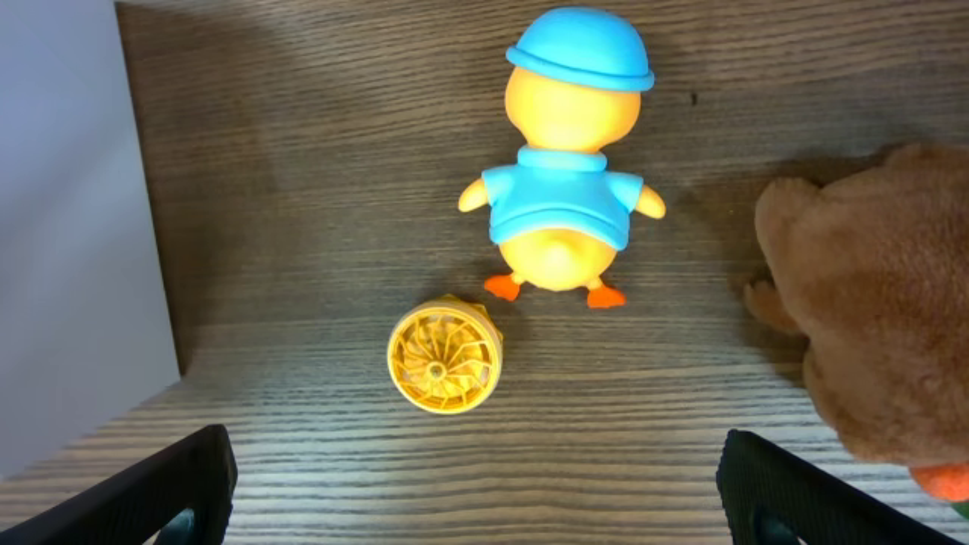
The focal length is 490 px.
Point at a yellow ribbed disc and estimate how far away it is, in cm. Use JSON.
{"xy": [444, 359], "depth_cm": 21.6}
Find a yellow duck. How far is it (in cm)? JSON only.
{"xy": [563, 197], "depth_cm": 17.7}
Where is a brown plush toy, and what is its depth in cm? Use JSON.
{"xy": [877, 303], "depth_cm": 14.9}
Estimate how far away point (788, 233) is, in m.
0.175
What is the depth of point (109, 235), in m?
0.220
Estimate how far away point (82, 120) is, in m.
0.206
